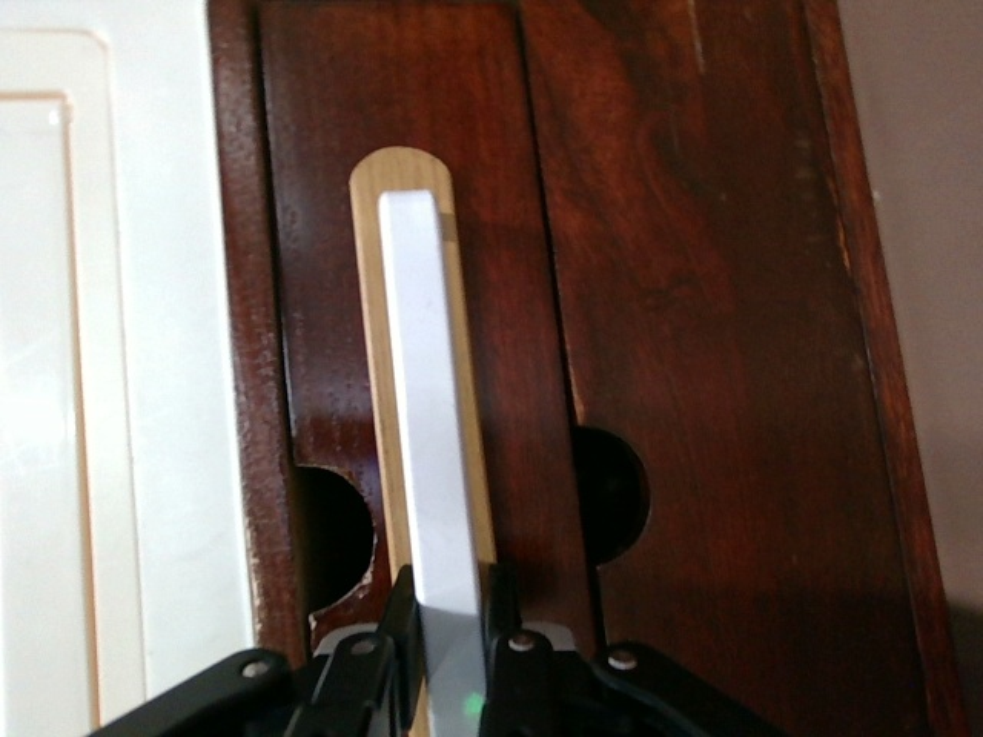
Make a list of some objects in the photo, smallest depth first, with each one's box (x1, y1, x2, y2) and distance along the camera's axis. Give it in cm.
1. white door: [0, 0, 253, 737]; 16.1 cm
2. dark brown wooden cabinet: [210, 0, 968, 735]; 17.5 cm

